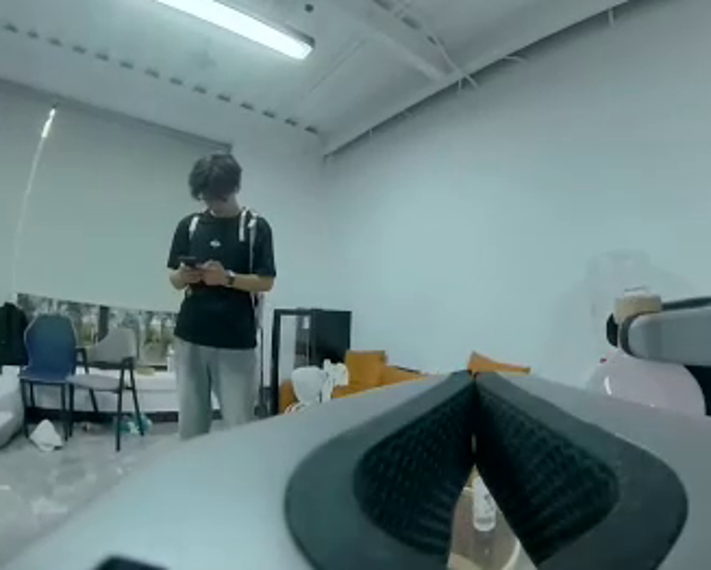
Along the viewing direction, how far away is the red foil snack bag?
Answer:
Red foil snack bag not found
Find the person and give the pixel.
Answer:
(x=220, y=288)
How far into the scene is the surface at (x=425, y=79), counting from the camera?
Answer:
2.33 m
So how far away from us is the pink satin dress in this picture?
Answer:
Not visible
